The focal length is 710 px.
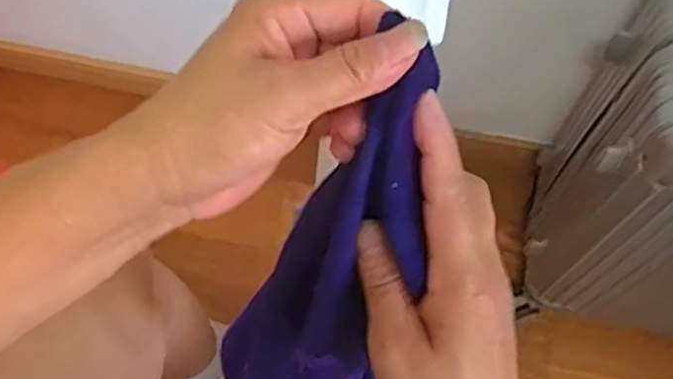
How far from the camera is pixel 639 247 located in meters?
0.753

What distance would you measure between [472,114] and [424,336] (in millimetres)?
776

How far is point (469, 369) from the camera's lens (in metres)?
0.286

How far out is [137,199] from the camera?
275 mm

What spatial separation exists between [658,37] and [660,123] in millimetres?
87

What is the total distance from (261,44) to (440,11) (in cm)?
26.8

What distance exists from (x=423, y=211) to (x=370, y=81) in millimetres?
57

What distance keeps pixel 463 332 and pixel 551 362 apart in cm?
83.7

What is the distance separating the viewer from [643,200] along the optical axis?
0.659 metres

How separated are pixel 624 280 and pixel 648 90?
29.2cm

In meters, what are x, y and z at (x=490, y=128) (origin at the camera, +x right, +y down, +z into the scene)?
(0.224, -0.089, 1.041)

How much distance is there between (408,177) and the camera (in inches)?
11.29

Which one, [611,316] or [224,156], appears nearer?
[224,156]

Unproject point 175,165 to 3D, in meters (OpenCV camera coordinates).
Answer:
(-0.060, -0.009, 0.265)

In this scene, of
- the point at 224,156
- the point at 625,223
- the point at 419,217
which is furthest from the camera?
the point at 625,223

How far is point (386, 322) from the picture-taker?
0.293m

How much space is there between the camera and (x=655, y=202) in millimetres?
655

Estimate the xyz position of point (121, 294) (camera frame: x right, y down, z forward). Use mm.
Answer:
(-176, 87, 578)

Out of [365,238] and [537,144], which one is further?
[537,144]

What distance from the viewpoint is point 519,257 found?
3.601ft

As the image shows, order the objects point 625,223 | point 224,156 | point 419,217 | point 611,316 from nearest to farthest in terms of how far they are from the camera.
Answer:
point 224,156 → point 419,217 → point 625,223 → point 611,316

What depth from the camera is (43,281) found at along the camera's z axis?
0.282 m
